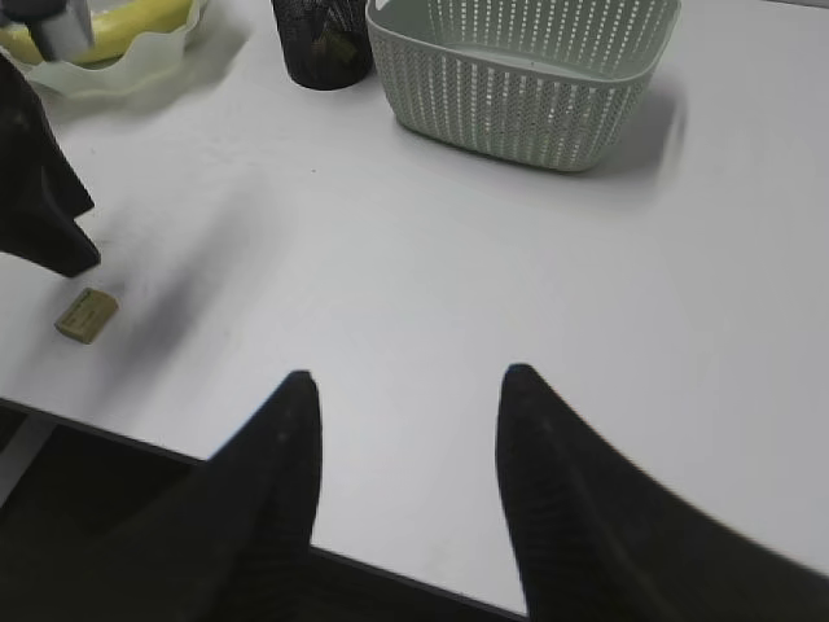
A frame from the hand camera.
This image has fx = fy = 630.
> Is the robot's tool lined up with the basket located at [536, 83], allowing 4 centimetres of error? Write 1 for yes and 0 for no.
0
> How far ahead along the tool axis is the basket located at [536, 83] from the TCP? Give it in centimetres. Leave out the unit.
31.0
